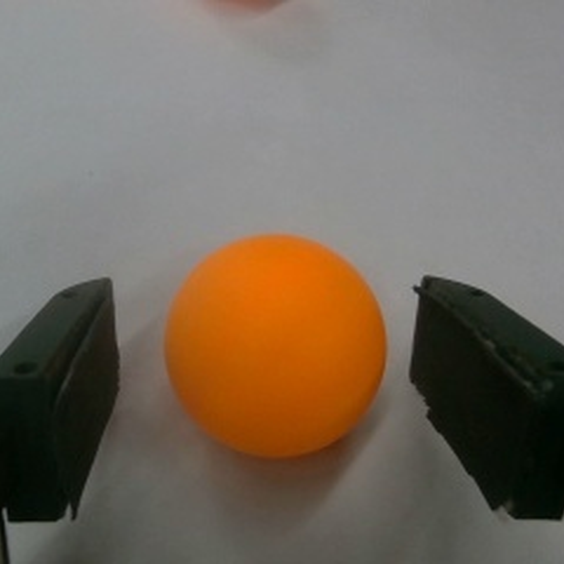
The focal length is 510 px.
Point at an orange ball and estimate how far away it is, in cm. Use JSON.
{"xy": [276, 327], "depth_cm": 7.8}
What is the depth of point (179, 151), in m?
0.150
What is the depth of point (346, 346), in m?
0.080
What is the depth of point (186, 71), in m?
0.171
